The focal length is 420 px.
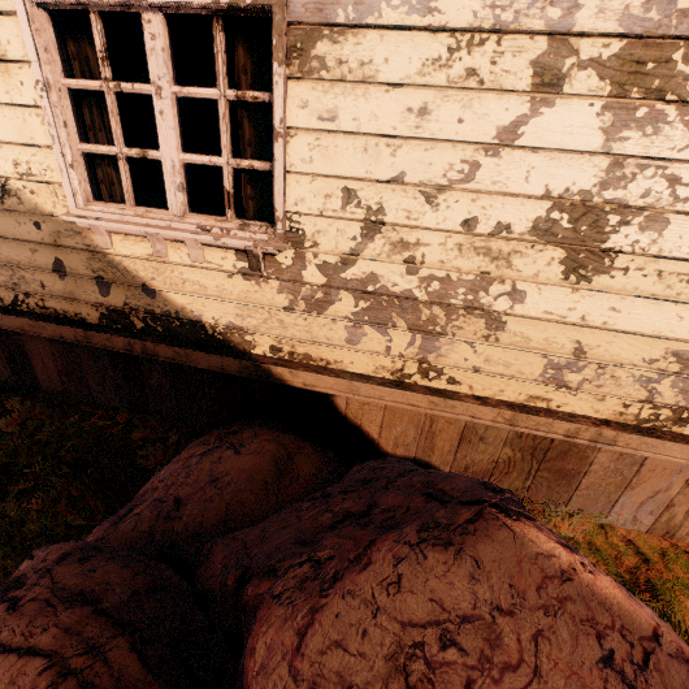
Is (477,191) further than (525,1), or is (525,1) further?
(477,191)

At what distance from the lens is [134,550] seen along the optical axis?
1.86m

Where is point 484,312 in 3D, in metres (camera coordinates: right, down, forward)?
(0.79, -0.19, 2.42)

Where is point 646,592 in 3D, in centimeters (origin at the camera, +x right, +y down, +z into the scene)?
(193, 159, 290)

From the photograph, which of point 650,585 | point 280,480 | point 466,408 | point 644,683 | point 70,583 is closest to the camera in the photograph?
point 644,683

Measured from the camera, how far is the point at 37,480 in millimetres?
3052

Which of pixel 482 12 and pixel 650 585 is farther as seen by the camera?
pixel 650 585

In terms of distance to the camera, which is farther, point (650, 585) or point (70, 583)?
point (650, 585)

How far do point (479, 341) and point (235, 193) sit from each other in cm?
527

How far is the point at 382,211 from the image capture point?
219cm

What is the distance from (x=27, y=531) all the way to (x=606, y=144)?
12.8 ft

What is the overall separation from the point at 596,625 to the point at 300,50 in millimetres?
2324

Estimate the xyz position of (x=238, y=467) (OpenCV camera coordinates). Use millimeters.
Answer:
(-590, 672, 2285)

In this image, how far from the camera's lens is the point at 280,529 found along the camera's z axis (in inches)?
62.5

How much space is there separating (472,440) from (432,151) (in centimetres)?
201

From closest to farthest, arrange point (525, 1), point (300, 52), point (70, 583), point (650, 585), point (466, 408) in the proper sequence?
point (70, 583) → point (525, 1) → point (300, 52) → point (466, 408) → point (650, 585)

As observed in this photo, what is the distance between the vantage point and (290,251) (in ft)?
7.96

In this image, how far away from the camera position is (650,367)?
241 centimetres

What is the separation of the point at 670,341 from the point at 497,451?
1.27 meters

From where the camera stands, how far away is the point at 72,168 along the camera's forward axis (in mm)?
2367

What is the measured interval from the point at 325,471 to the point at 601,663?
1491mm

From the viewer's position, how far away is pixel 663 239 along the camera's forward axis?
2.05 m

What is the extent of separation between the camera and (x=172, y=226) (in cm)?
242
